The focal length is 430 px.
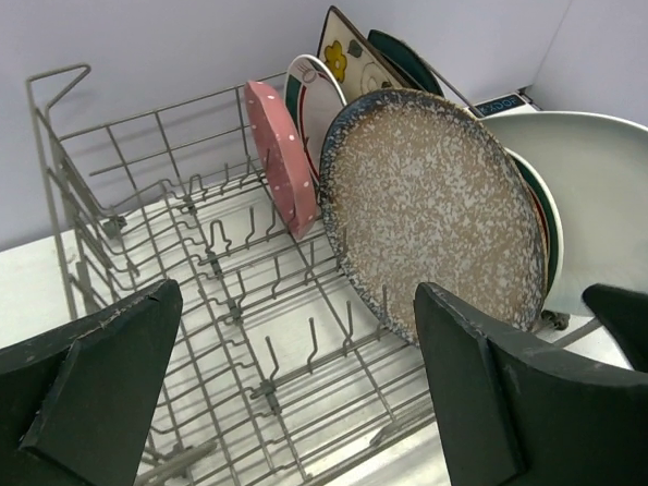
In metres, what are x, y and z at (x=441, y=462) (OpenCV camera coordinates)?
(0.125, 0.234, 0.457)

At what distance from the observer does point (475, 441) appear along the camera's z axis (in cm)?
9.6

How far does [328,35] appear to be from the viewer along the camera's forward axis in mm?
529

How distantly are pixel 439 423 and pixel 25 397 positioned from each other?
10.2cm

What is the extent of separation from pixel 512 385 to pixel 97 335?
0.284 feet

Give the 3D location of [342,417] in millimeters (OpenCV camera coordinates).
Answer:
(21, 196, 478)

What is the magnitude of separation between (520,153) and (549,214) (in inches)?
2.92

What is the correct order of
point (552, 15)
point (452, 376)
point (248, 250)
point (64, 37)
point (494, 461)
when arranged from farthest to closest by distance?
point (552, 15)
point (248, 250)
point (64, 37)
point (452, 376)
point (494, 461)

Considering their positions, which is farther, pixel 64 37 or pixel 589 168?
pixel 64 37

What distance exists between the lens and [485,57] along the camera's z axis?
72.3cm

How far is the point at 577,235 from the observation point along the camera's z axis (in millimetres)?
396

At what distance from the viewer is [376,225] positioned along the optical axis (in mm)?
467

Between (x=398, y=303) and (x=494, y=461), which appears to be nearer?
(x=494, y=461)

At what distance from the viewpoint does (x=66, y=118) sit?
1.612 ft

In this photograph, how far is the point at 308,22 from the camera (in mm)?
536

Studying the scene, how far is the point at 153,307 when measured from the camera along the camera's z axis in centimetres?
12.5

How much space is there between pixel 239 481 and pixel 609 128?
477 mm

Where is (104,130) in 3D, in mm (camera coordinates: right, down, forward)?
(-275, -141, 522)

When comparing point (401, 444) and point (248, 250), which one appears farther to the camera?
point (248, 250)

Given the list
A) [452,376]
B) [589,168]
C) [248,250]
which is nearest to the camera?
[452,376]

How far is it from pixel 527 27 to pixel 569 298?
0.523 meters

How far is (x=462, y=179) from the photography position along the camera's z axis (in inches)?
13.87

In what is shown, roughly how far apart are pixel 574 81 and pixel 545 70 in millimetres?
66
